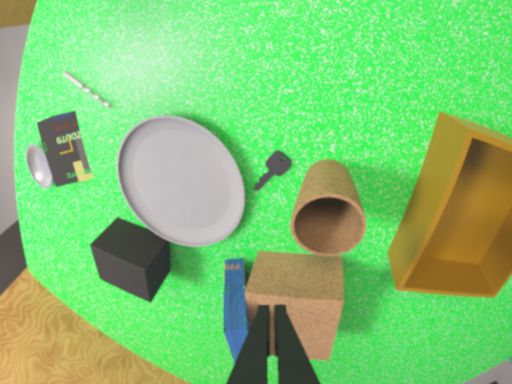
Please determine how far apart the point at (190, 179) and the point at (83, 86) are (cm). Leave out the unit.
15.1
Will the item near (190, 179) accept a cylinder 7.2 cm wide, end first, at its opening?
yep
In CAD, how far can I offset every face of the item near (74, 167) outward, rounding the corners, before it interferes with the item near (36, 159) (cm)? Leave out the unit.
1.8
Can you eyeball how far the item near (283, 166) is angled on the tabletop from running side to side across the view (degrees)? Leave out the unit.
52
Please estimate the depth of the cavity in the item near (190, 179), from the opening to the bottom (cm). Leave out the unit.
0.8
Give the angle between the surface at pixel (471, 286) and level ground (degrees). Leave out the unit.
90
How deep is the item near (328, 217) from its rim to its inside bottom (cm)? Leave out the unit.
6.3
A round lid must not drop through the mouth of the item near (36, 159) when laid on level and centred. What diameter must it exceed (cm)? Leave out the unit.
5.8
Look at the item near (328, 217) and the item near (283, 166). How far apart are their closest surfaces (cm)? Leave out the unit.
1.3
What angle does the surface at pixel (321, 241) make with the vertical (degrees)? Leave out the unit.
3
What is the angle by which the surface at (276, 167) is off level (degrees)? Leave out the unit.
1
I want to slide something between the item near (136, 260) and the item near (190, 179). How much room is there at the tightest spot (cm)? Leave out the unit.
0.4
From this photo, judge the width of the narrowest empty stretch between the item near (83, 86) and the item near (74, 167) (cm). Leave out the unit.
3.0
